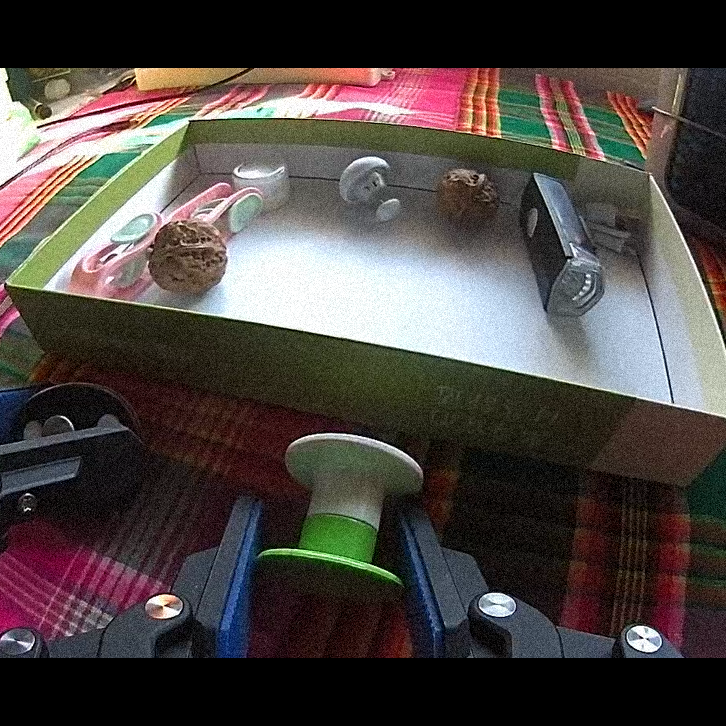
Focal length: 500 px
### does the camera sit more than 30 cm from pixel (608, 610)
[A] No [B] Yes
[A]

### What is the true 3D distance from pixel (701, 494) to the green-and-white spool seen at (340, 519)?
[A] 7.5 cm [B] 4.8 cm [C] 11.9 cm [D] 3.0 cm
[C]

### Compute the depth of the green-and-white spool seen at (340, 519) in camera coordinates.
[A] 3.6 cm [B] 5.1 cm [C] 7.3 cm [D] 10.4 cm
[D]

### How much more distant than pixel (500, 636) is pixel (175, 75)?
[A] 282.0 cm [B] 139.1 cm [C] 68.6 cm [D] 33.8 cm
[D]

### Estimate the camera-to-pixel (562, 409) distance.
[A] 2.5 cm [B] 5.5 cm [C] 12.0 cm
[C]

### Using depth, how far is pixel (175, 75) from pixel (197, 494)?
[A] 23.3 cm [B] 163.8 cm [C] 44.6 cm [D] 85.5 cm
[C]

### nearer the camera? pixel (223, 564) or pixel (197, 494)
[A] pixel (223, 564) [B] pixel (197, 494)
[A]

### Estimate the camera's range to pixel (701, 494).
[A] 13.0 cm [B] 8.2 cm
[A]

